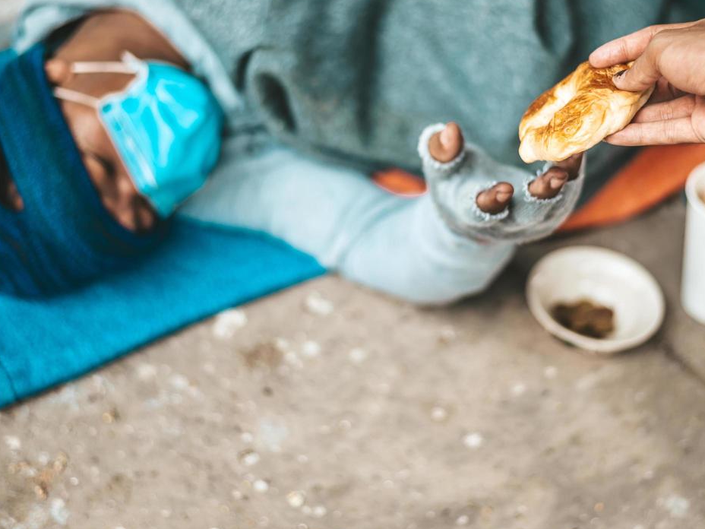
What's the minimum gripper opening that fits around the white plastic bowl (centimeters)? 10.0 centimeters
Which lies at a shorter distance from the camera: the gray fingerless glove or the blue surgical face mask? the gray fingerless glove
